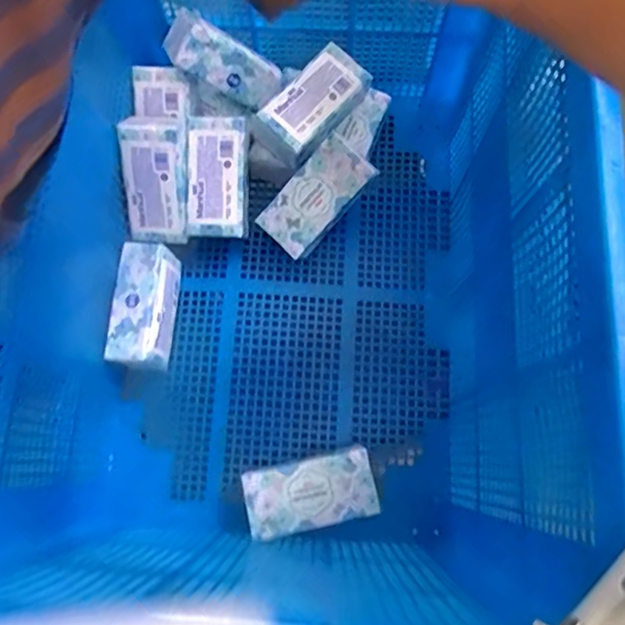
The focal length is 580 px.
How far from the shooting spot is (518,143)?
0.624m

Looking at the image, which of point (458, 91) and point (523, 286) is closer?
point (523, 286)

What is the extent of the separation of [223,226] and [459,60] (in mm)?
438

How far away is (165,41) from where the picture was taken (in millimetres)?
812

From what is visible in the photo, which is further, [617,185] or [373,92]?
[373,92]

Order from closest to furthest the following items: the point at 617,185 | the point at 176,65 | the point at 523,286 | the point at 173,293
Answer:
the point at 617,185 → the point at 523,286 → the point at 176,65 → the point at 173,293

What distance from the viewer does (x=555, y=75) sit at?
520 mm

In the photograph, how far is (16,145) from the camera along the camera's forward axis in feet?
0.838

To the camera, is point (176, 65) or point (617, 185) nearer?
point (617, 185)

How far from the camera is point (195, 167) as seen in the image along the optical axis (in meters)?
0.838

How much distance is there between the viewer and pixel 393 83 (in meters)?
0.946

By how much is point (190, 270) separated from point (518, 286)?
510 millimetres

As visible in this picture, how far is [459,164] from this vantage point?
907mm

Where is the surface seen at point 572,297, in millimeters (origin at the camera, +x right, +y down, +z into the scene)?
(213, -12, 473)

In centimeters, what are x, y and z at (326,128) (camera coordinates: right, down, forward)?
(2.1, -26.3, 82.4)

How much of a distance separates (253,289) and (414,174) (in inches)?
12.75

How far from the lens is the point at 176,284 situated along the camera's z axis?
88.0cm

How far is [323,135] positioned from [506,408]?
1.470 ft

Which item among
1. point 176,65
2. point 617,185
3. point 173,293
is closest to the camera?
point 617,185

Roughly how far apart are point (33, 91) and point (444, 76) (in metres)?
0.785

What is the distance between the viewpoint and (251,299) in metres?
0.893

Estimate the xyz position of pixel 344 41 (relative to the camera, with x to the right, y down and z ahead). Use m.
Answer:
(0.048, -0.402, 0.854)

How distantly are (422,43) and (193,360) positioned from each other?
583 mm
